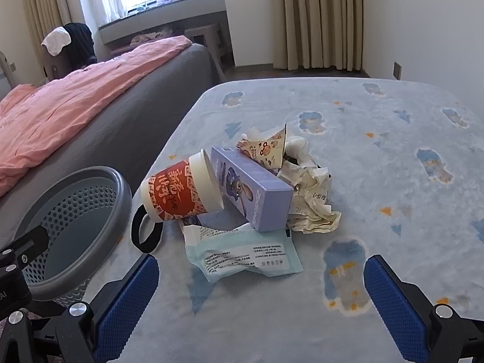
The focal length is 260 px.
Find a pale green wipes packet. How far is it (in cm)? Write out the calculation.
Position in the image: (249, 254)
Endpoints: (241, 225), (243, 271)
Apparent size = √((243 - 241)² + (271 - 225)²) = 46 px
Physical size ≈ 4.4 cm
Depth = focal length · physical size / apparent size = 260 · 4.4 / 46 = 24.9 cm
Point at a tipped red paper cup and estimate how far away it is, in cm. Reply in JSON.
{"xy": [178, 191], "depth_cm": 25.3}
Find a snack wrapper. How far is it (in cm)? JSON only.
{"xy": [264, 147], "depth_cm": 28.7}
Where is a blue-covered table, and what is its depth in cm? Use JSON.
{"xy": [429, 239], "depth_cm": 24.6}
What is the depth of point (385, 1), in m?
1.066
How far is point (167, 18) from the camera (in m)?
1.885
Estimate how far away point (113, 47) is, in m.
2.113
